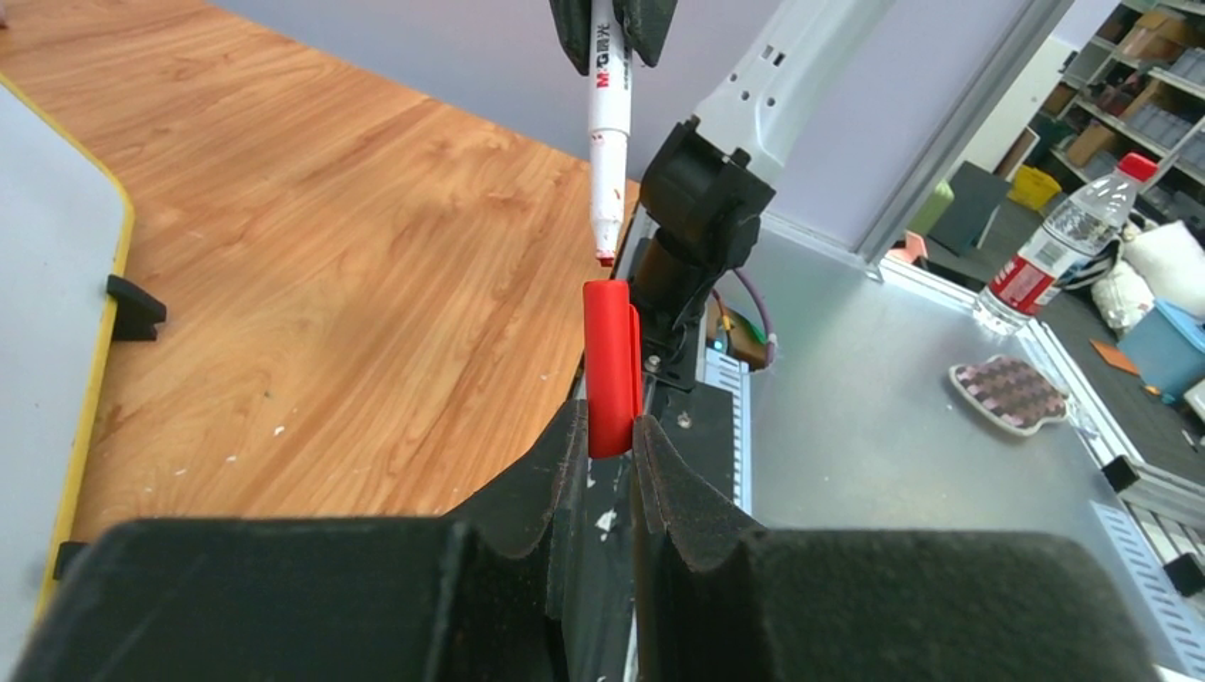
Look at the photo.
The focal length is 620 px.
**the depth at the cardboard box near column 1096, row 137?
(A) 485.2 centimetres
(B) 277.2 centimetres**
A

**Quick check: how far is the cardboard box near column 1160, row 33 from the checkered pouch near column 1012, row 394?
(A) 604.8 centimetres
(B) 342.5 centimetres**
A

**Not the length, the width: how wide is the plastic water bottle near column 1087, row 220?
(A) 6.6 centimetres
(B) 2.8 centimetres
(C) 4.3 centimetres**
A

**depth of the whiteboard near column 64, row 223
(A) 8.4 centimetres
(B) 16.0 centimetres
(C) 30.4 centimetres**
C

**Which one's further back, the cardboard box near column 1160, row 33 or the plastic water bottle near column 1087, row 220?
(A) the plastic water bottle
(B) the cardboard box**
B

